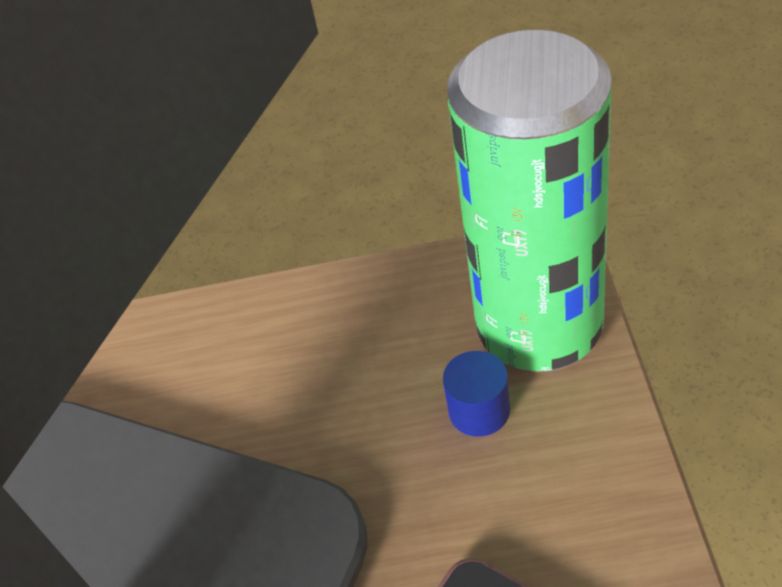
Q: width of the cylinder located at (476,393)? No need to be exact.
A: Roughly 24 millimetres.
Q: Say the depth of the cylinder located at (476,393). No need to be exact.
A: Roughly 384 millimetres.
Q: Looking at the picture, what's the actual width of the can located at (533,193)? No need to be exact.
A: Around 51 millimetres across.
Q: Please tell me how long the cylinder located at (476,393) is. No need to be exact.
A: 33 millimetres end to end.
Q: how far between the can located at (533,193) and the cylinder located at (476,393)
No need to be exact.
A: It's about 88 millimetres.
Q: What depth would a depth sensor at the camera report for the can located at (533,193)? No need to be exact.
A: It's roughly 333 millimetres from the lens.
